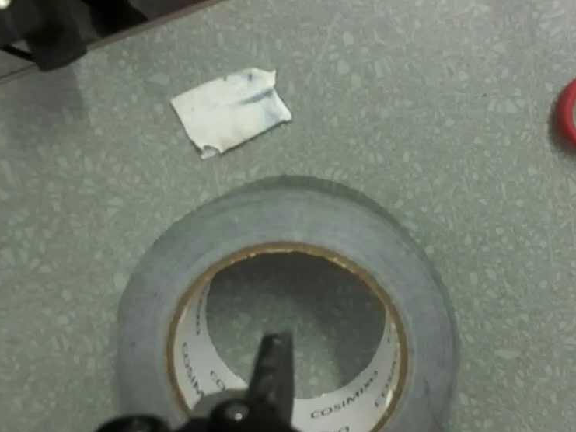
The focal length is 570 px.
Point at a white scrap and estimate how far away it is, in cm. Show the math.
Position in the image: (231, 113)
Opposite edges: (185, 131), (275, 88)
Size in pixels = √((275 - 185)² + (131 - 88)²) = 100 px
Real size ≈ 3.9 cm
Distance = focal length × real size / size in pixels = 570 × 3.9 / 100 = 22.2 cm
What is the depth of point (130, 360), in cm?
19.6
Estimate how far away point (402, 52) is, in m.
0.22
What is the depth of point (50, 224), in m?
0.23
